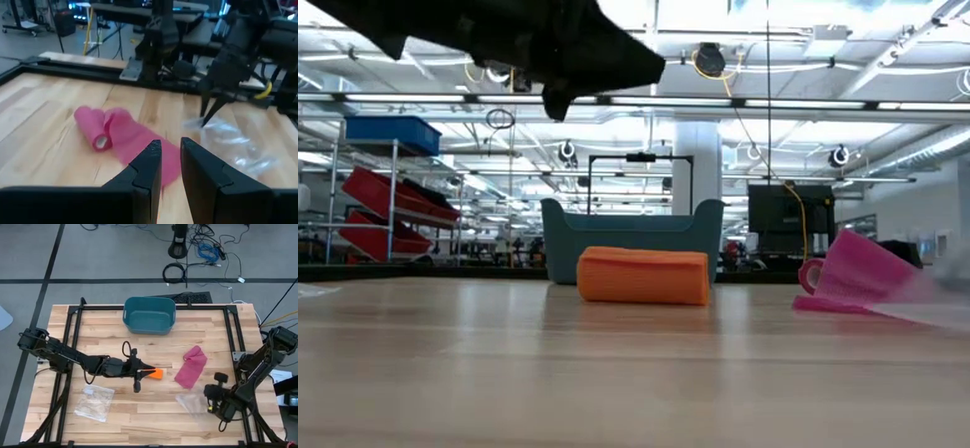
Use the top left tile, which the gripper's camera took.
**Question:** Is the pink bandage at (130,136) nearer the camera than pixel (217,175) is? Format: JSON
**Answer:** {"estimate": false}

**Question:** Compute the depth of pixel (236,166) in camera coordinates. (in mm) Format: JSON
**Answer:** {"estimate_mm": 345}

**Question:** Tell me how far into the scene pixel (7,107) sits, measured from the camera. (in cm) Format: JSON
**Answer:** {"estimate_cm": 43.8}

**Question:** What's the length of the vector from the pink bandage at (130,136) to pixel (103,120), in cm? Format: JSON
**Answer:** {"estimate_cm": 5.8}

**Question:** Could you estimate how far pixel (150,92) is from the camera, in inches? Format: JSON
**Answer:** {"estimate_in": 21.4}

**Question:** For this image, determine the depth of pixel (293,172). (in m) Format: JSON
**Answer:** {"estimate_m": 0.341}

